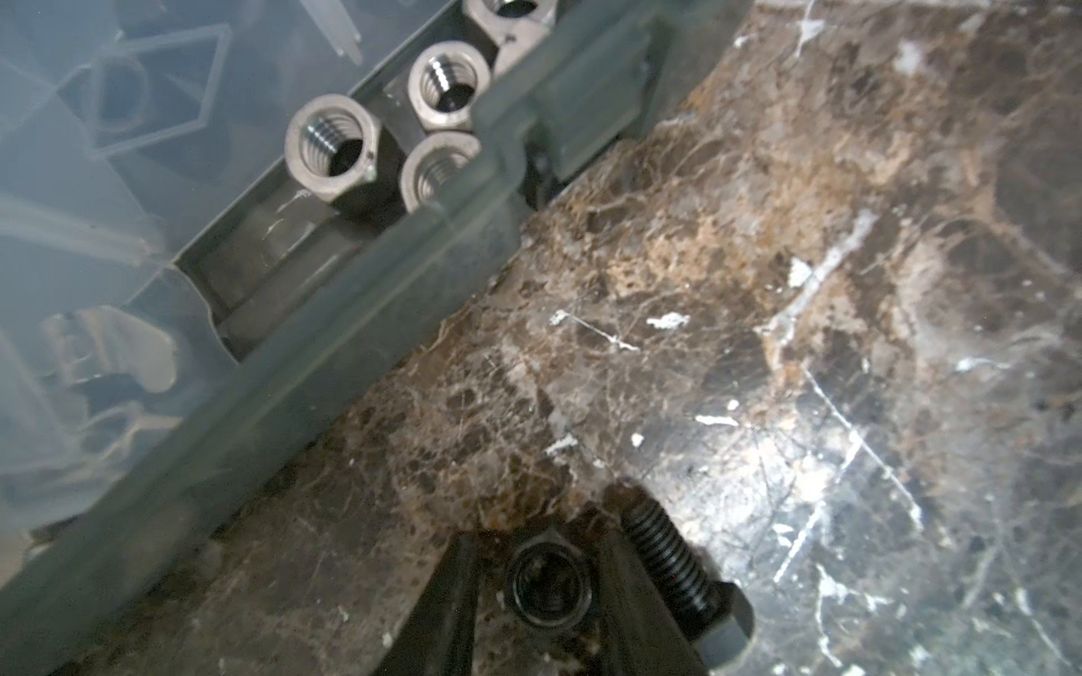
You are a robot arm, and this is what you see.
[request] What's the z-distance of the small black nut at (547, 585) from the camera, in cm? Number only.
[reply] 9.8
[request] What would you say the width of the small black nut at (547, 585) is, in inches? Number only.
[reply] 0.9
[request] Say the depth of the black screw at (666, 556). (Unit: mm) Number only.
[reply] 86
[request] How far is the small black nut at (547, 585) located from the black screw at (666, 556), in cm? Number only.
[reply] 3.2
